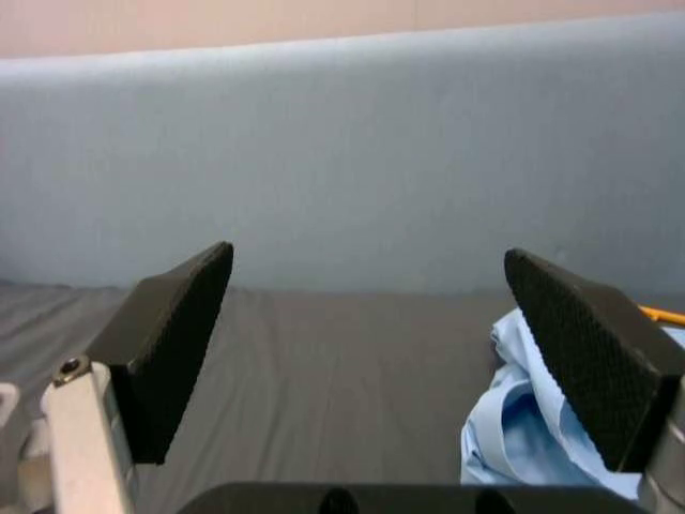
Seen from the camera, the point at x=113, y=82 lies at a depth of 0.65 metres.
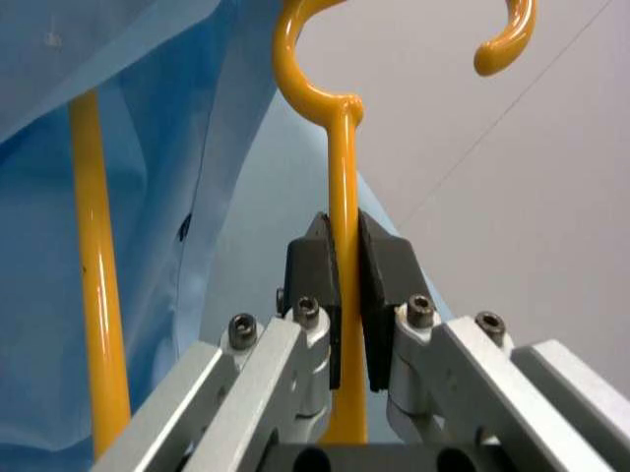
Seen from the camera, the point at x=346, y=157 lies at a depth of 0.13 metres.
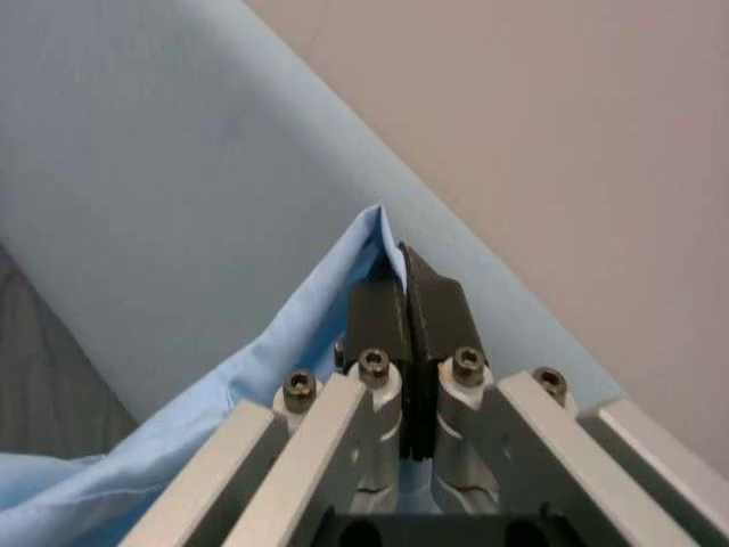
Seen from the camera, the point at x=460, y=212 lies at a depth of 0.45 metres.
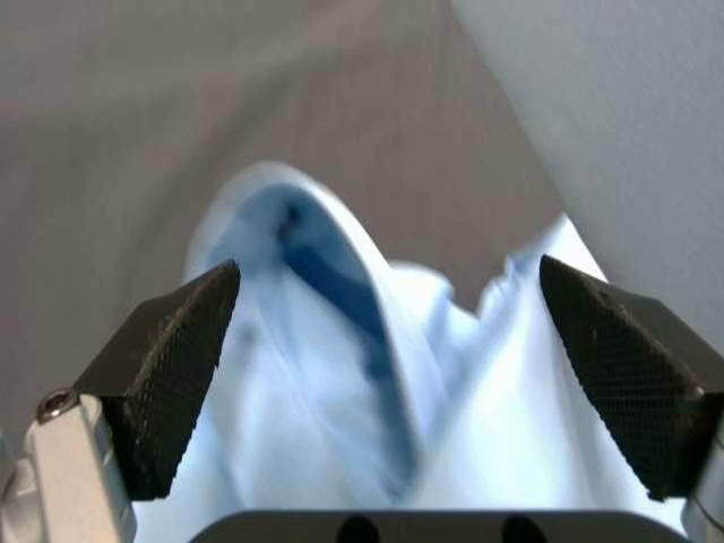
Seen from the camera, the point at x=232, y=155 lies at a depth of 0.25 metres.
